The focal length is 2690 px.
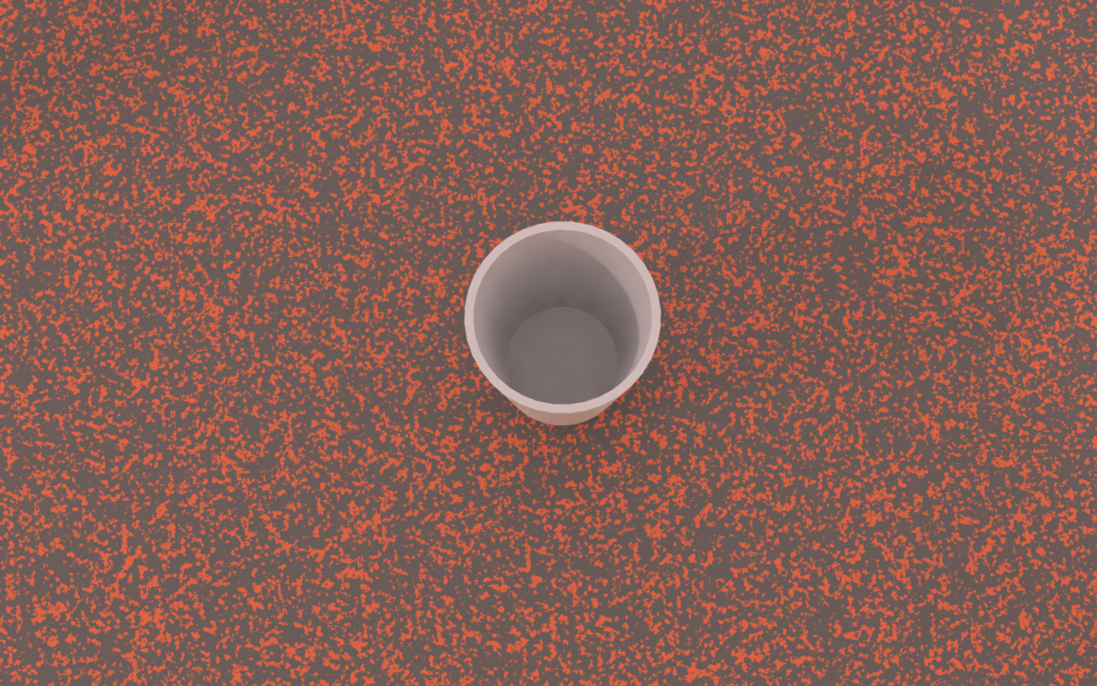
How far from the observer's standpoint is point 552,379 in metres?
0.995

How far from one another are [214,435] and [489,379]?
0.131m

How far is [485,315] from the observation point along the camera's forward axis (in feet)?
3.101

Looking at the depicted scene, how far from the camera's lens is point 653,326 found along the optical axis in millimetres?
921

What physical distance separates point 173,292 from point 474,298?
0.142m

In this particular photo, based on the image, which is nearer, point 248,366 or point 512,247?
point 512,247

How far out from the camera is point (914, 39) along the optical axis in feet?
3.367

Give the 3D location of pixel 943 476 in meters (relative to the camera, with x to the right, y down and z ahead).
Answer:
(0.145, 0.049, 0.992)

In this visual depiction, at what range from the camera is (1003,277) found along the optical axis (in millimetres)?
1007

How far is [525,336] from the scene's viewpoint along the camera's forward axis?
3.277 feet

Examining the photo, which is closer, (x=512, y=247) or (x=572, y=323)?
(x=512, y=247)

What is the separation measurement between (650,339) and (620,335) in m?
0.064

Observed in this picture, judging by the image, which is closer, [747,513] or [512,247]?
[512,247]

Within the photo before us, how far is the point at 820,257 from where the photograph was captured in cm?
100.9

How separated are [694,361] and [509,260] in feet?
0.327

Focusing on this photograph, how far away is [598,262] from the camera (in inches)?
37.37

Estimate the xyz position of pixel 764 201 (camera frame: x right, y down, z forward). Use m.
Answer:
(0.081, -0.053, 1.013)

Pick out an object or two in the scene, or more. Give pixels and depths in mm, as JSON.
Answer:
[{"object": "cup", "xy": [562, 320], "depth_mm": 1000}]
